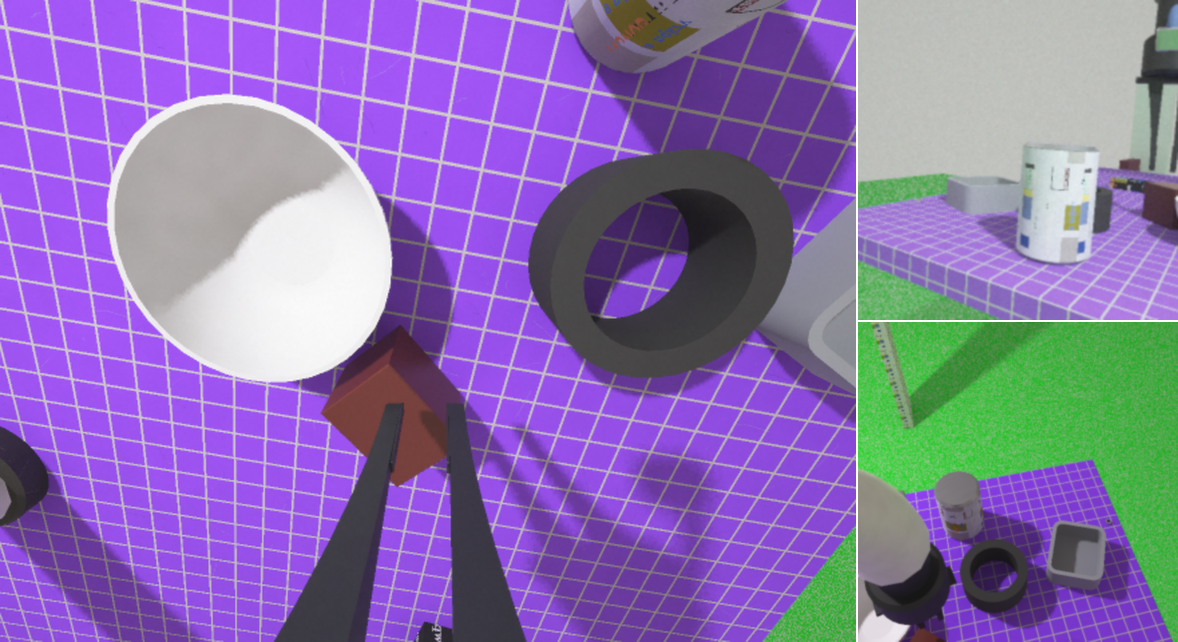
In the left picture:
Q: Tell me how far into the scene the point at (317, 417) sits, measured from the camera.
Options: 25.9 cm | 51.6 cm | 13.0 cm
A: 25.9 cm
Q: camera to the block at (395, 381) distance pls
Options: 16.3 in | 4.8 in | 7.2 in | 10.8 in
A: 7.2 in
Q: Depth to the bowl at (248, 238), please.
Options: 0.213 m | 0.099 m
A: 0.213 m
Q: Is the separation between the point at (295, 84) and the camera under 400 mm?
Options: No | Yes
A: Yes
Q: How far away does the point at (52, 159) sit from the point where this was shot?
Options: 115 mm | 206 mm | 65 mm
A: 206 mm
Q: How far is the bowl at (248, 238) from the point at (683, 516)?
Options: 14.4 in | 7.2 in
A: 14.4 in
